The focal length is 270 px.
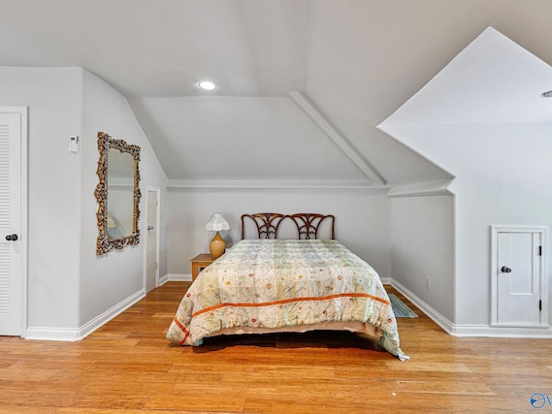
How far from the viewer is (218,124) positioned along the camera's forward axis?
11.4 ft

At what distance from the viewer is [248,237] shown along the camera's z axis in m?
4.30

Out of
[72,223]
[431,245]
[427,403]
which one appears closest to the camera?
[427,403]

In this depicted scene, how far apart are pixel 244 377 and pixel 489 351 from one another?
2.01 metres

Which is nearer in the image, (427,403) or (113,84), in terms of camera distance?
(427,403)

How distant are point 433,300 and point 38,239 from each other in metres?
3.90

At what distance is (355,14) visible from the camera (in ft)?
5.18

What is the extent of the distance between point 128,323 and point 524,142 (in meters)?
4.08

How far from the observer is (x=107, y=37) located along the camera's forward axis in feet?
6.57

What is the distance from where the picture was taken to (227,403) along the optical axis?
64.4 inches

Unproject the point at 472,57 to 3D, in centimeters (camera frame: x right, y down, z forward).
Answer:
(111, -84, 151)

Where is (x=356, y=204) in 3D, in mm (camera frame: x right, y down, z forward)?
(1282, -46, 4269)

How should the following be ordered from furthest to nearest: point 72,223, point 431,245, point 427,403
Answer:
point 431,245, point 72,223, point 427,403

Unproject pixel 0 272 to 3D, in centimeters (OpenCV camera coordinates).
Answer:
(-246, 59, 243)

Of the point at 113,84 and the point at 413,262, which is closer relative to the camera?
the point at 113,84

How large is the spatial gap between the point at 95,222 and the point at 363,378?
2.68 meters

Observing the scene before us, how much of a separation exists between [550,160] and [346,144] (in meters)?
1.96

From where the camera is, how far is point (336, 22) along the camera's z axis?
5.62 ft

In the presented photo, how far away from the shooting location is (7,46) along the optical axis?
6.96ft

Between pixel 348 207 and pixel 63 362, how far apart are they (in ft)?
12.3

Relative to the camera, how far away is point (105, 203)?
8.96 feet

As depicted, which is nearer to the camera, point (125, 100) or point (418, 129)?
point (418, 129)

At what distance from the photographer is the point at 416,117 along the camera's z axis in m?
2.37
